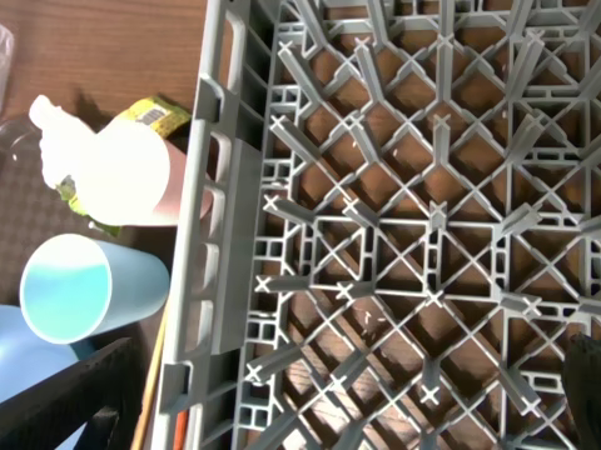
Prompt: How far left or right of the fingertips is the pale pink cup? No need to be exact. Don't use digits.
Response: left sixteen centimetres

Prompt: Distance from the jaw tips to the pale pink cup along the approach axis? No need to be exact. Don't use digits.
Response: twenty-one centimetres

